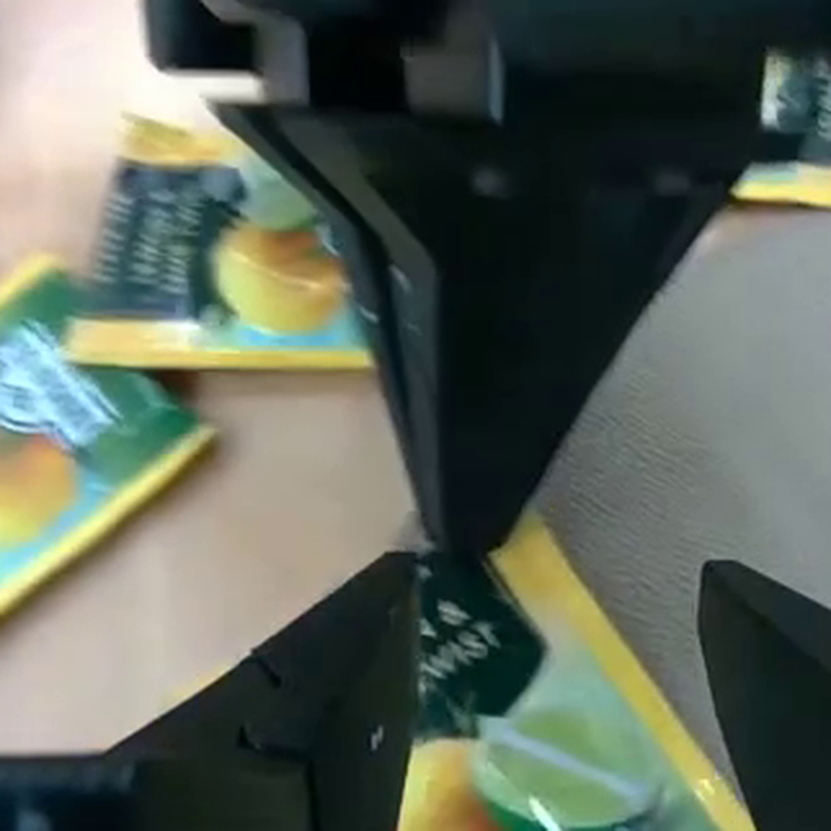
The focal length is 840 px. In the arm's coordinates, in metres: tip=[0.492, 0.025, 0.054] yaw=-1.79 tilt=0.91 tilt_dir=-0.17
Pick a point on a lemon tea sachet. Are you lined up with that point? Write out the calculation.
Lemon tea sachet: at (550, 765)
Going straight down, the gripper lands at: (569, 664)
Gap right in the image ~ -0.004 m
Gap up in the image ~ -0.015 m
Image right, in the arm's axes = (cos(yaw), sin(yaw)) = (cos(-1.79), sin(-1.79)) = (-0.217, -0.976)
Image up, in the arm's axes = (-sin(yaw), cos(yaw)) = (0.976, -0.217)
Move = gap right * image right + gap up * image up = -0.004 * (-0.217, -0.976) + (-0.015) * (0.976, -0.217) = (-0.014, 0.007) m
New position = tip + move = (0.492, 0.025) + (-0.014, 0.007) = (0.478, 0.032) m
Length of the move = sqrt((-0.014)**2 + 0.007**2) = 0.016 m
Lined up (within 0.02 m)? 0.016 < 0.02, so yes
